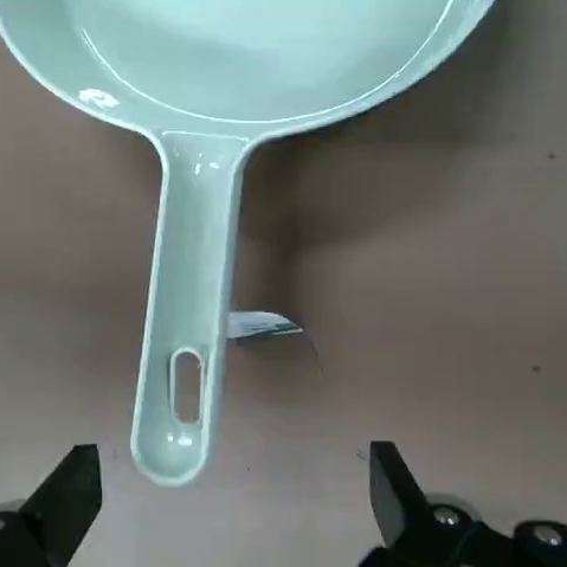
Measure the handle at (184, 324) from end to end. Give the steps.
Actual size: about 12.7 cm
Opposite edges: (168, 484), (203, 135)
Apparent size = sqrt((203 - 168)^2 + (484 - 135)^2) = 351 px
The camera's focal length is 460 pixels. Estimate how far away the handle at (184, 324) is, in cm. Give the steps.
Depth = focal length * actual size / apparent size = 460 * 12.7 / 351 = 16.6 cm
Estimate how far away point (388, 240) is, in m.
0.227
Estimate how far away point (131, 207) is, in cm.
24.8
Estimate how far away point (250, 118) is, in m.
0.225
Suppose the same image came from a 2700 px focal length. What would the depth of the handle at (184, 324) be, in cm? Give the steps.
Depth = focal length * actual size / apparent size = 2700 * 12.7 / 351 = 97.7 cm
